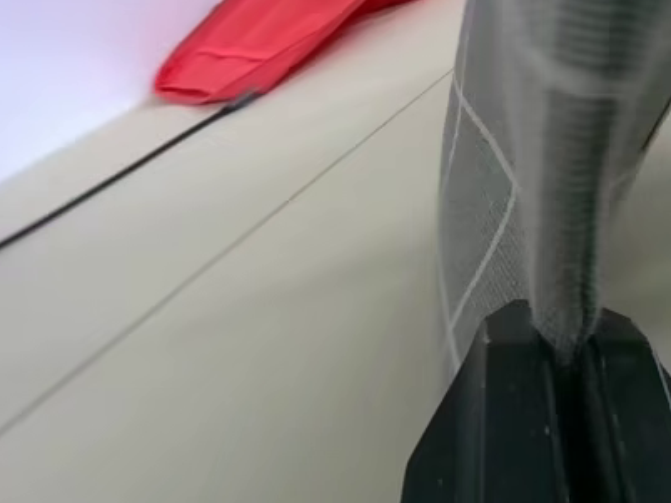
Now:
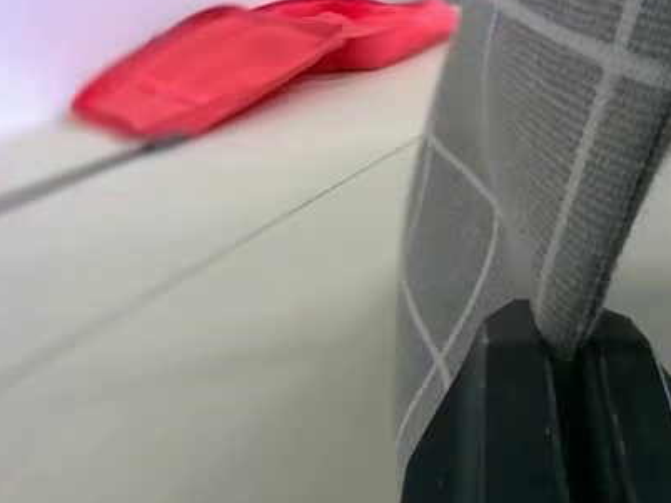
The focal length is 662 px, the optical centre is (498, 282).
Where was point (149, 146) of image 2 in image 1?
[225, 108]
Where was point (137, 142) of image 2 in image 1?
[214, 108]
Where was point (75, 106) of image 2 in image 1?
[156, 85]
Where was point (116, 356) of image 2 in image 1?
[214, 295]
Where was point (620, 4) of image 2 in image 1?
moved
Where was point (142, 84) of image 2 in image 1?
[210, 51]
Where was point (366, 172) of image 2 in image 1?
[426, 94]
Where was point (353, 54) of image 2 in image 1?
out of view
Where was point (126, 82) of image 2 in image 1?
[196, 53]
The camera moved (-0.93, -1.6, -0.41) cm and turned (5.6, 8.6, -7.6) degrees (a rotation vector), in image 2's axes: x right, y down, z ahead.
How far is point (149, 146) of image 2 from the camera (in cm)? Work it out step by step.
Same point in image 1: (225, 108)
Lens distortion: small
Corrected for the turn = (225, 108) rotated by (-5.6, -8.6, 7.6) degrees = (132, 123)
Parallax in y = 123 - 146 = -23 px
Pixels from centre = 123 - 282 = -159 px
Depth = (focal length × move down - pixels from centre × move ahead) / parallax = (662 × (-1.6) - (-159) × (-0.41)) / (-23) = (-1059.2 - 65.19) / (-23) = -1124.39 / (-23) = 48.9 cm
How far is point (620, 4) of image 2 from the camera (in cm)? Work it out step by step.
Same point in image 1: it moved, so can't triangulate
Depth by eye ≈ 7.1 cm
